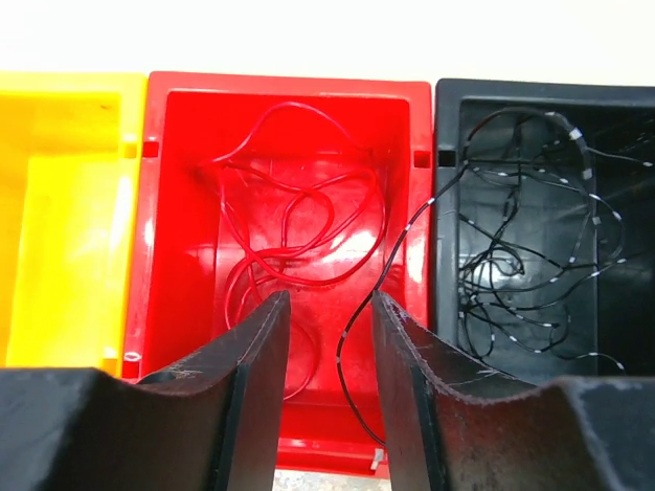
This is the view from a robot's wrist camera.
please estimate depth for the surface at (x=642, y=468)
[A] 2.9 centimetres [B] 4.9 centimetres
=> [A]
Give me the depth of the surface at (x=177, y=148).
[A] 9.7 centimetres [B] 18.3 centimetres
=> [B]
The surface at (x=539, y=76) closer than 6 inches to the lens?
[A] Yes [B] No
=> [B]
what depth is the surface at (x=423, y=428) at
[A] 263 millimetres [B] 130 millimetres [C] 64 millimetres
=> [C]
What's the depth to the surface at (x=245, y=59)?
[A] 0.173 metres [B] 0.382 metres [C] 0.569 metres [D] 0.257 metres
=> [D]
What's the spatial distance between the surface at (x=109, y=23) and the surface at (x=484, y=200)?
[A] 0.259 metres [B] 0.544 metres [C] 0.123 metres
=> [A]
